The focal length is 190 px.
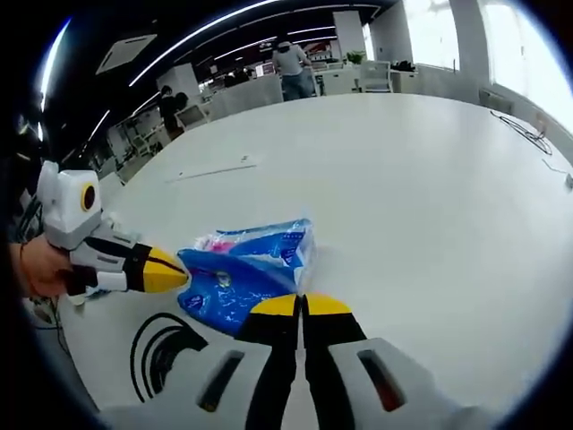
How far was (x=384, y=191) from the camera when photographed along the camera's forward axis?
0.222 metres

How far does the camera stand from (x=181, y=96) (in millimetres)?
1918

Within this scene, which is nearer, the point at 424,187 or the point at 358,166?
the point at 424,187

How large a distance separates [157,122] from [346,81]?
474.2 cm

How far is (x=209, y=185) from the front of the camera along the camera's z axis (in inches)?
13.10

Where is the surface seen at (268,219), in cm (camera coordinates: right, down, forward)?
(-3.4, 1.2, 23.0)

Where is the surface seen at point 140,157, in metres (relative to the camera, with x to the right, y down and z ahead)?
(-3.908, -1.301, 3.397)

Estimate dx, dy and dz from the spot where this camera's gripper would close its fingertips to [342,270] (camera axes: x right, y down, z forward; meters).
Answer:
(0.031, 0.000, 0.032)

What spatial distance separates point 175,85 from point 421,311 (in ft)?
19.823

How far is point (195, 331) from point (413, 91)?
10.825 feet

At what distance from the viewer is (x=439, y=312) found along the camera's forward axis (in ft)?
0.342

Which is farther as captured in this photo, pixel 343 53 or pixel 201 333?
pixel 343 53

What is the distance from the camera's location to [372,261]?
159 mm

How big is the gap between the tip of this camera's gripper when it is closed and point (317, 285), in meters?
0.031

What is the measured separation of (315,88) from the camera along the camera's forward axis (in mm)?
2389

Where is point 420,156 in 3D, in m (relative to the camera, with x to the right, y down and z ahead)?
(0.212, -0.090, 0.263)

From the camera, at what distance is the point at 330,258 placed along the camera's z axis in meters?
0.172

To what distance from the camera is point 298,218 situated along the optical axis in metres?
0.220

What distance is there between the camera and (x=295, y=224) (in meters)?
0.164

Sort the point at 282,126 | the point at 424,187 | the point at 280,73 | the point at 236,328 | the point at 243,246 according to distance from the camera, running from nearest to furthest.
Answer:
the point at 236,328, the point at 243,246, the point at 424,187, the point at 282,126, the point at 280,73

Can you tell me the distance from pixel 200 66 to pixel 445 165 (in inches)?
150.04

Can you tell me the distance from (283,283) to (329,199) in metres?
0.134

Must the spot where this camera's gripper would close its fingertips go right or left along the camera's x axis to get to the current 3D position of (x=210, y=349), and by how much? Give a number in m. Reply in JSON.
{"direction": "left", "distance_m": 0.042}

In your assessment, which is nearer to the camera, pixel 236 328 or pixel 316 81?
pixel 236 328

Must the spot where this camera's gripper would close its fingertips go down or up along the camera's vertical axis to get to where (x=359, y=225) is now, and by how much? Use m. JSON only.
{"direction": "up", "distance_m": 0.038}

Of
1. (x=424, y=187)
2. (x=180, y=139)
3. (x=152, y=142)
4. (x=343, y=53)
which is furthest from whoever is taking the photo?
(x=343, y=53)

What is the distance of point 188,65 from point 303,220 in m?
6.301
